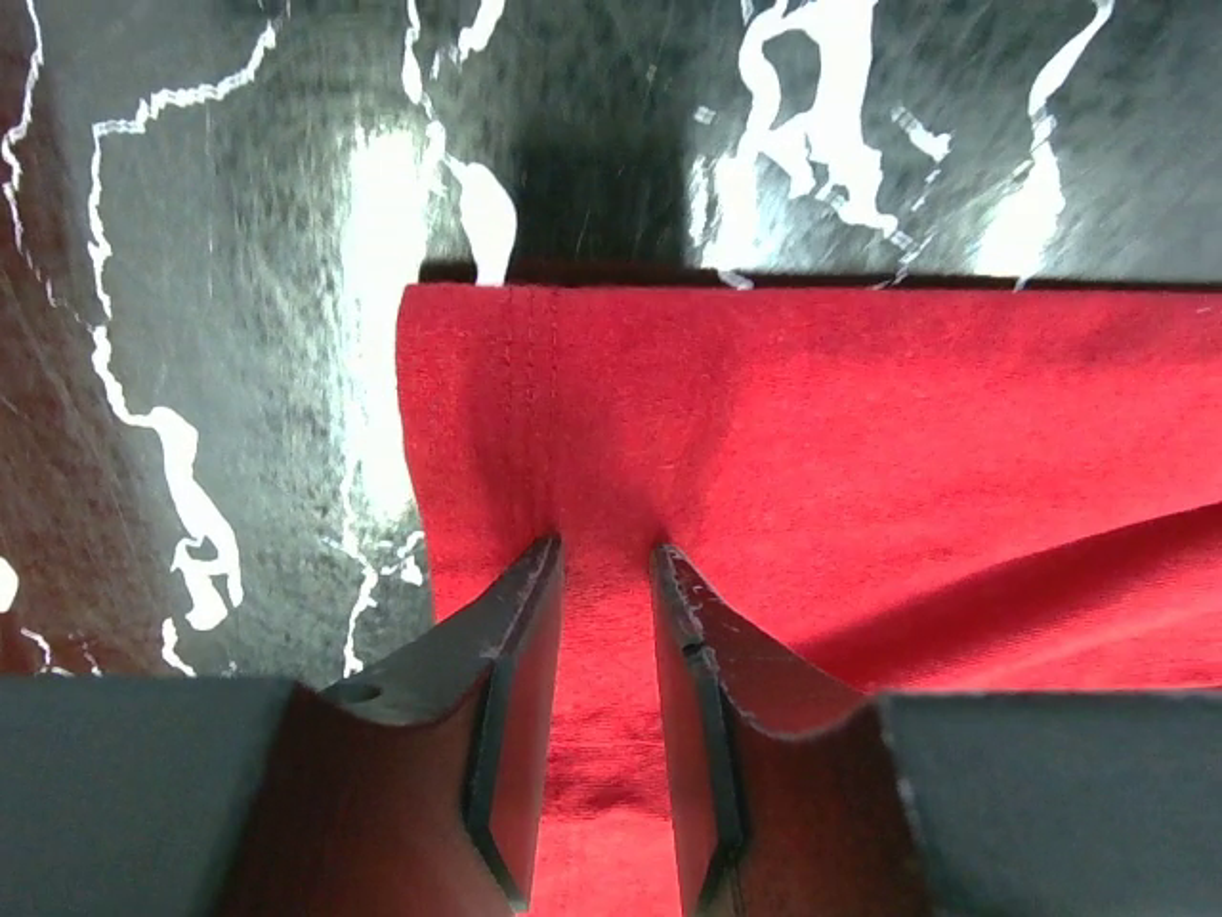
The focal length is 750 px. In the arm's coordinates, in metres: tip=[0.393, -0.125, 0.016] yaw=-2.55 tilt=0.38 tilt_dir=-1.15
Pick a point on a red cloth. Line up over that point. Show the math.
Red cloth: pixel (944, 488)
Where the gripper would land: (603, 556)
Error right in the image ≈ 0.067 m
Error up in the image ≈ 0.015 m
Image right, in the arm's axes = (cos(yaw), sin(yaw)) = (cos(-2.55), sin(-2.55)) = (-0.830, -0.558)
Image up, in the arm's axes = (-sin(yaw), cos(yaw)) = (0.558, -0.830)
Move = error right × image right + error up × image up = 0.067 × (-0.830, -0.558) + 0.015 × (0.558, -0.830) = (-0.047, -0.050) m
New position = tip + move = (0.393, -0.125) + (-0.047, -0.050) = (0.346, -0.175) m
Distance to move = √((-0.047)² + (-0.050)²) = 0.069 m
Lined up already (within 0.02 m)? 0.069 ≥ 0.02, so no
